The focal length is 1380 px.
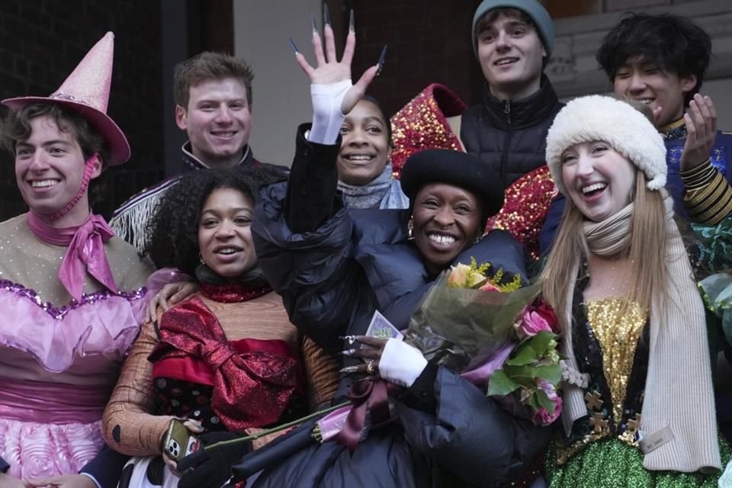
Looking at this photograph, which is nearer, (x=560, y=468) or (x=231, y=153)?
(x=560, y=468)

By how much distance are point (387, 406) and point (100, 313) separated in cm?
127

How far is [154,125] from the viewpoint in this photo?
1034 centimetres

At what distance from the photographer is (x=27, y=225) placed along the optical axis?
5.12m

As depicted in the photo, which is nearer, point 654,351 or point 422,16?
point 654,351

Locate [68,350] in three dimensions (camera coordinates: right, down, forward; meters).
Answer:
(-1.02, 0.37, 4.76)

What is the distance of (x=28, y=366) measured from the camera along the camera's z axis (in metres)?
4.82

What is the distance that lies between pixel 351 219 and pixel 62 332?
1.12m

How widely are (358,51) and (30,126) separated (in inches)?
128

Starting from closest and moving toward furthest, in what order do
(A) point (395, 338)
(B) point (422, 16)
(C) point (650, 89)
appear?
(A) point (395, 338) < (C) point (650, 89) < (B) point (422, 16)

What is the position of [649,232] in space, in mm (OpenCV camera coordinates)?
(870, -34, 4246)

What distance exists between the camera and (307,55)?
7.49 meters

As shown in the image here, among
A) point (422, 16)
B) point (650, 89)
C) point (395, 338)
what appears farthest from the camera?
point (422, 16)

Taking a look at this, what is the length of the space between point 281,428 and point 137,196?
5.29 ft

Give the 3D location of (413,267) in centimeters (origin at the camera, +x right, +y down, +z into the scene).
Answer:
(15, 7, 440)

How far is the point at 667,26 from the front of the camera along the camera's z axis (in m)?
5.01

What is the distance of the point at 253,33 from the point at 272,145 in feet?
2.09

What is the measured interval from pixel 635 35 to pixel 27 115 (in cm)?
223

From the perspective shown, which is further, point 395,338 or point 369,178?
point 369,178

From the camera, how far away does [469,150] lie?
5223mm

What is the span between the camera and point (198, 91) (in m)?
5.64

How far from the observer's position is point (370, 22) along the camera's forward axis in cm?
796

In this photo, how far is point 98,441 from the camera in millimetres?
4887
